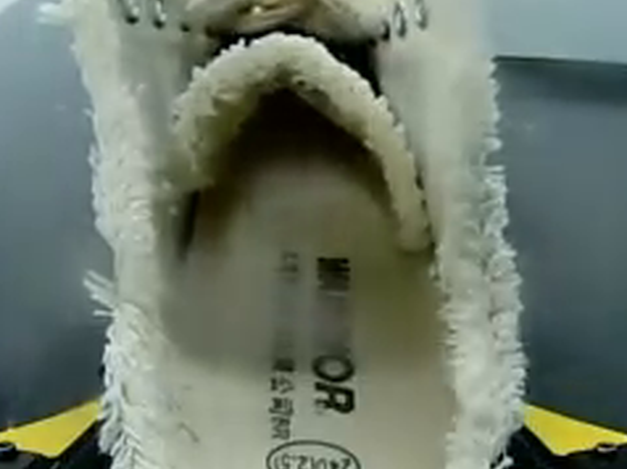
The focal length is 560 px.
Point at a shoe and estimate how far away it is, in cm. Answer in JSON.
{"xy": [304, 354], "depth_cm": 12.0}
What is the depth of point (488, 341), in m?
0.087
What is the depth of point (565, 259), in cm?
18.6
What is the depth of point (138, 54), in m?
0.116
